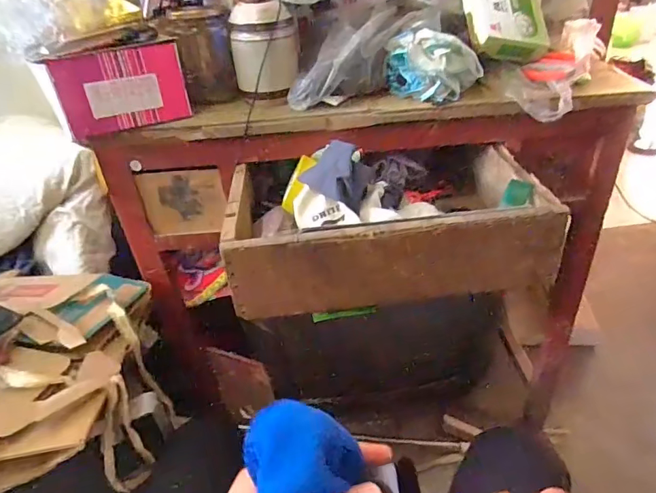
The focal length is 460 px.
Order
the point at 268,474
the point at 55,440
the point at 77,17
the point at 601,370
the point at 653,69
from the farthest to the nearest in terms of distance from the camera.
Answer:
the point at 653,69 → the point at 601,370 → the point at 77,17 → the point at 55,440 → the point at 268,474

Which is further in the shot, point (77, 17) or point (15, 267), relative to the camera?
point (15, 267)

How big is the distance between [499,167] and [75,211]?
0.792 metres

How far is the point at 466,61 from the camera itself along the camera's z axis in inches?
25.35

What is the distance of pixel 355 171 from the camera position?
0.579 m

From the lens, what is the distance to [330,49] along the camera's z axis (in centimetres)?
65.7

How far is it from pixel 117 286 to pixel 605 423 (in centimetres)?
116.4

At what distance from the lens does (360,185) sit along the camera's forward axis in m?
0.579

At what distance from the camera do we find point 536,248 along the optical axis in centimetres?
56.5

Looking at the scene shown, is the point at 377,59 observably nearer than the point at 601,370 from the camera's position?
Yes

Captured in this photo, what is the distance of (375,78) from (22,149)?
685mm

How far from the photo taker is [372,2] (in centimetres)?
71.1

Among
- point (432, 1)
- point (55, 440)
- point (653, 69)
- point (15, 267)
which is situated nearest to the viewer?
point (55, 440)

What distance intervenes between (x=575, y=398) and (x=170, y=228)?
1099 mm

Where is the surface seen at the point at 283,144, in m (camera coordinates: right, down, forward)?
(-0.066, -0.153, 0.692)

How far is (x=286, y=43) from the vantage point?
70.9 cm

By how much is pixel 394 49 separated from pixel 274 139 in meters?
0.220

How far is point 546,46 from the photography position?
67.3cm

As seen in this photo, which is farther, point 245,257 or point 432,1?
point 432,1

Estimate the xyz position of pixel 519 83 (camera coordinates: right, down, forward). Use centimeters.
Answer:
(29.1, -24.7, 68.2)

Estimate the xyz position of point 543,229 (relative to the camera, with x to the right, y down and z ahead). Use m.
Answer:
(0.263, -0.020, 0.547)

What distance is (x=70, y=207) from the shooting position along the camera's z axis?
0.922 meters

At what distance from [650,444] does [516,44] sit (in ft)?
3.165
